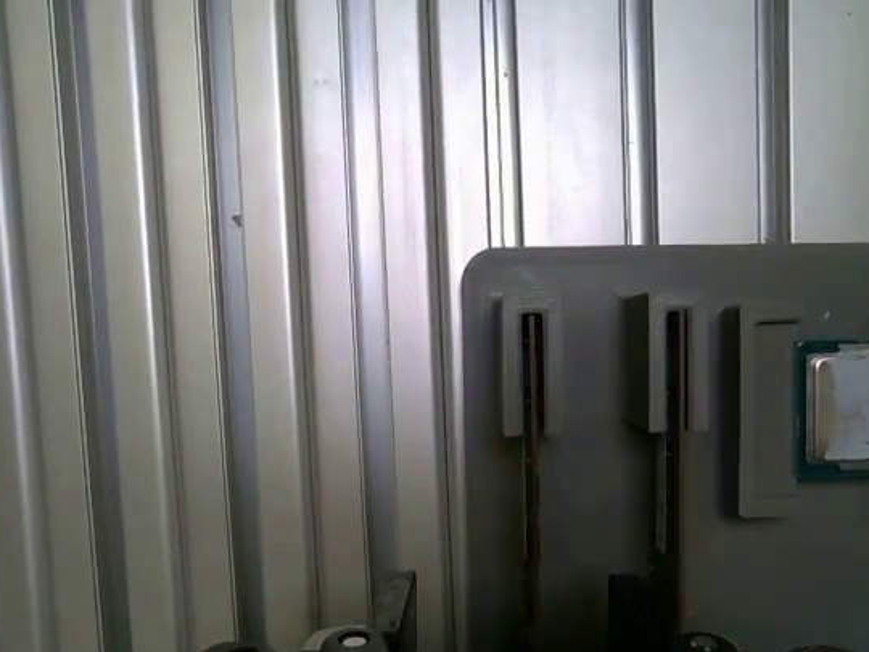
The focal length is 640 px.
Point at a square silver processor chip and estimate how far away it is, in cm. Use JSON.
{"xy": [864, 387], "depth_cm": 16.9}
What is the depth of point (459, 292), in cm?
18.3
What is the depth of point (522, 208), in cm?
18.2
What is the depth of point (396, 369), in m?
0.18
